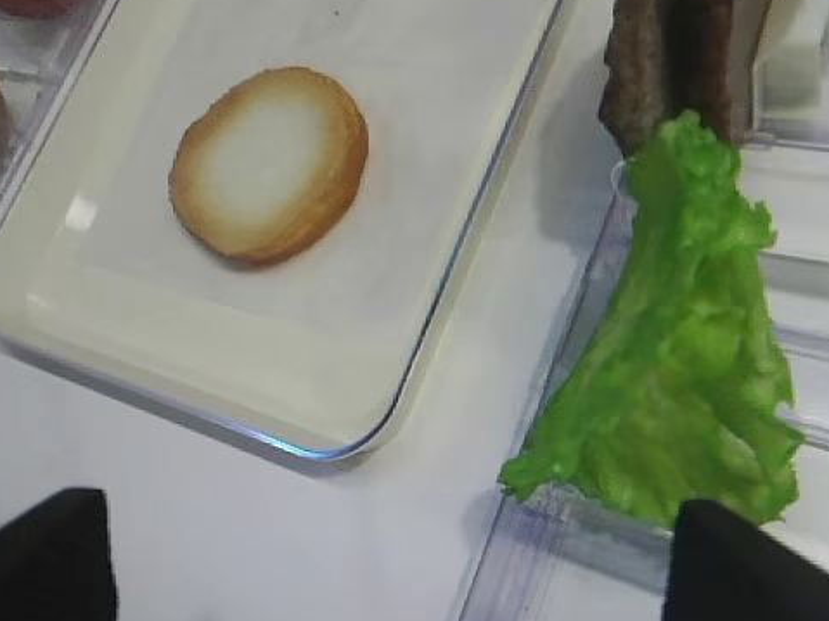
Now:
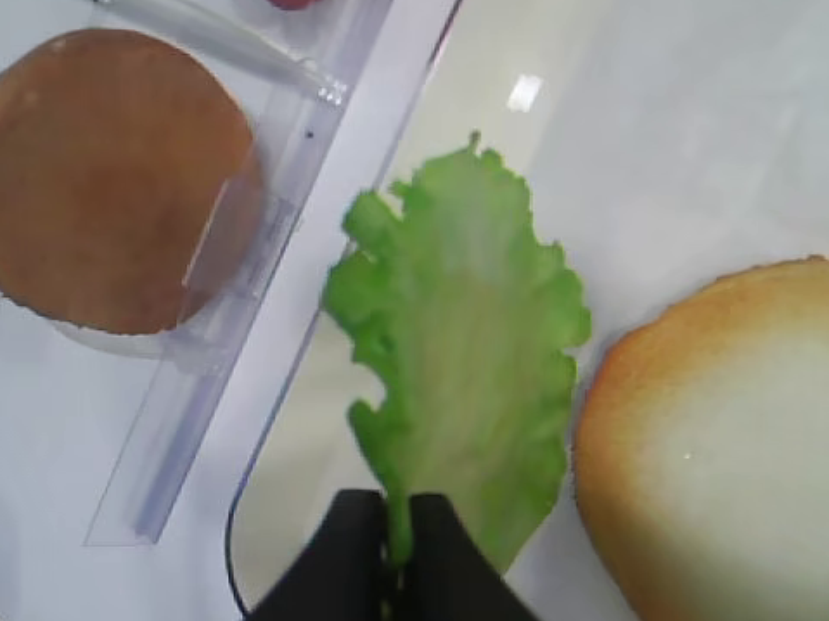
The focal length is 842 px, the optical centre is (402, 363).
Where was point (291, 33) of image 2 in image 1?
[31, 52]
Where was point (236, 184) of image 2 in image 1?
out of view
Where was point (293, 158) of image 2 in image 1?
[29, 111]
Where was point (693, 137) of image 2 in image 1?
[230, 54]
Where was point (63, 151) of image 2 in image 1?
out of view
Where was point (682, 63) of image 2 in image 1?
[226, 26]
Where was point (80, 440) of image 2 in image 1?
out of view
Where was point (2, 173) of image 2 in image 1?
out of view
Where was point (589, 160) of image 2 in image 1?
[186, 73]
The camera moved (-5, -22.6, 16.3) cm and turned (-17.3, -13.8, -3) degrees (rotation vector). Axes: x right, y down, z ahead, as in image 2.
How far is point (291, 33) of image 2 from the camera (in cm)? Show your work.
Same point in image 1: (31, 52)
Lens distortion: small
Without the rotation = (31, 52) rotated by (17.3, 13.8, 3) degrees = (237, -261)
Disparity in y = -261 - 33 = -294 px
Pixels from centre = -261 - 363 = -624 px
Depth = (focal length * move down - pixels from centre * move ahead) / disparity = (842 * (-22.6) - (-624) * 16.3) / (-294) = (-19029.2 - (-10171.2)) / (-294) = -8858 / (-294) = 30.1 cm
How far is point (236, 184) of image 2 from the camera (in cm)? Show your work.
Same point in image 1: out of view, so can't triangulate
Depth by eye ~ 28.0 cm
